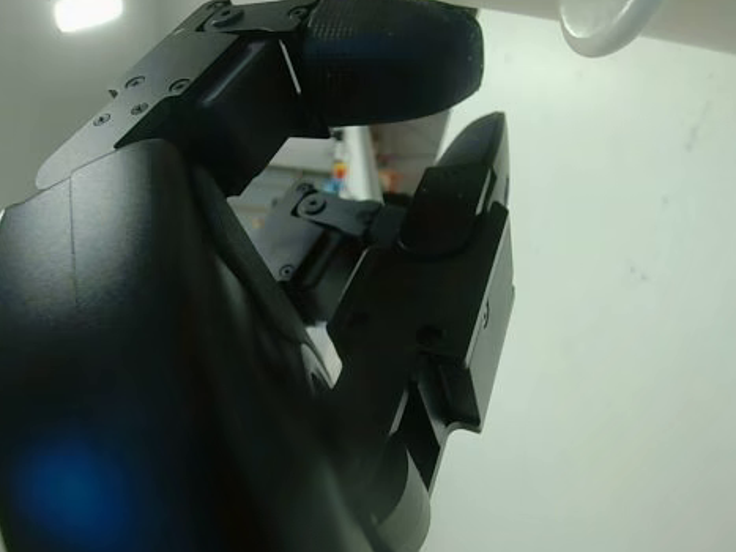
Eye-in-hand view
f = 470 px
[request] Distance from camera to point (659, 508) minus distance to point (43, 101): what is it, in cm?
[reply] about -233.2 cm
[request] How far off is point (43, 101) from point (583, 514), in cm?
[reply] about 324.0 cm
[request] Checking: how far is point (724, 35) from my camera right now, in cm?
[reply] about 12.4 cm
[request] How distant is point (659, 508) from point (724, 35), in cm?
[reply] about 21.2 cm
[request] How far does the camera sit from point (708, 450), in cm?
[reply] about 21.1 cm
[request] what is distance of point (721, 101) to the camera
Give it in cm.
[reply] about 21.7 cm
